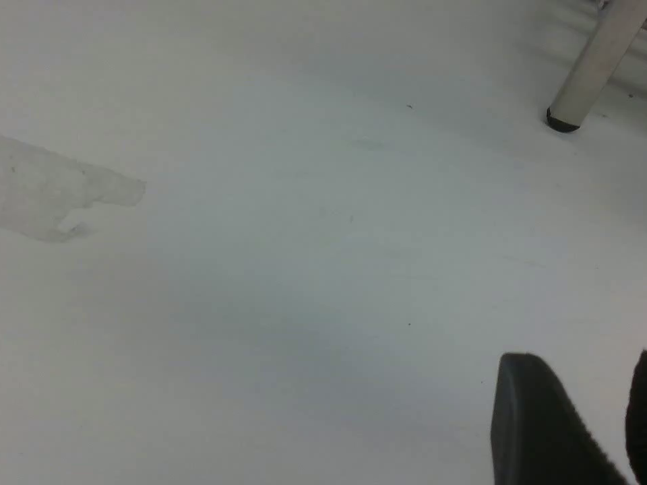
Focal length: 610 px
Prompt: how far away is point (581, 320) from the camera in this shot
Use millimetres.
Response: 288

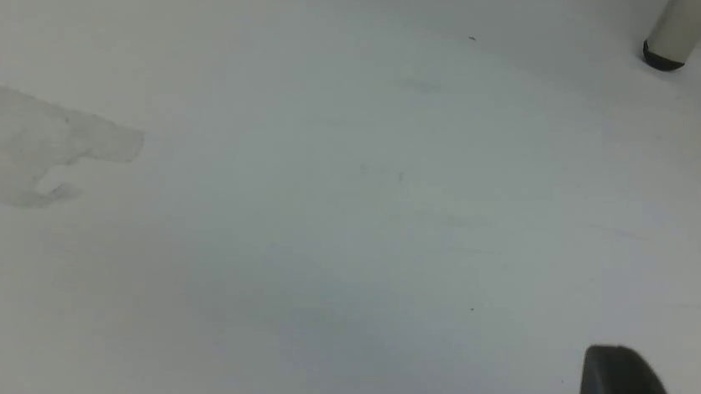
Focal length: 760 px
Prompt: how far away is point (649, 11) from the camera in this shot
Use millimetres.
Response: 435

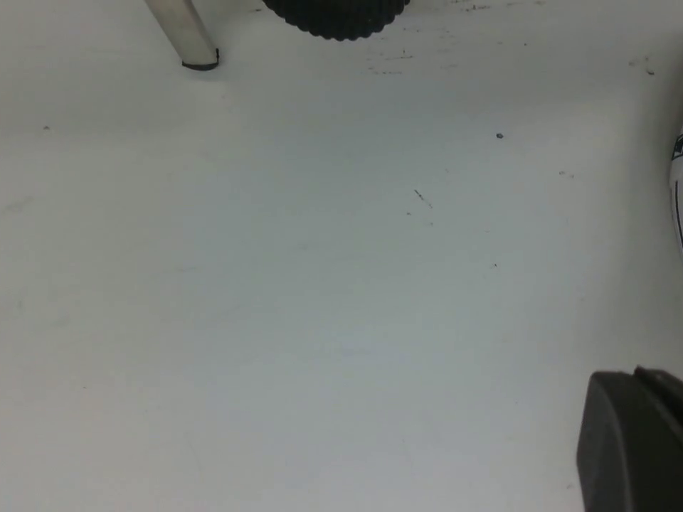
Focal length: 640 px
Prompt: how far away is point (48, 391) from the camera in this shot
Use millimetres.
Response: 373

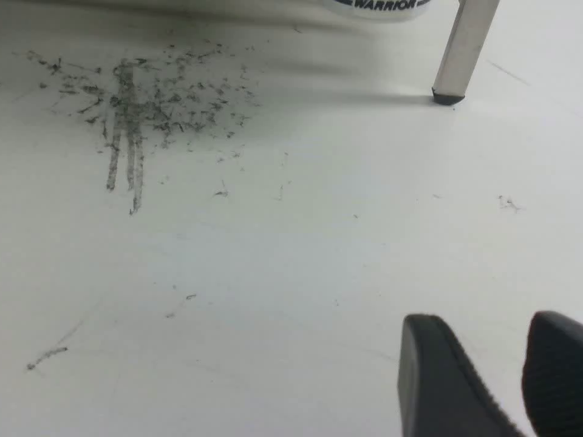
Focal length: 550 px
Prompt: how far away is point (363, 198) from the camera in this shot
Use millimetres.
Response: 317

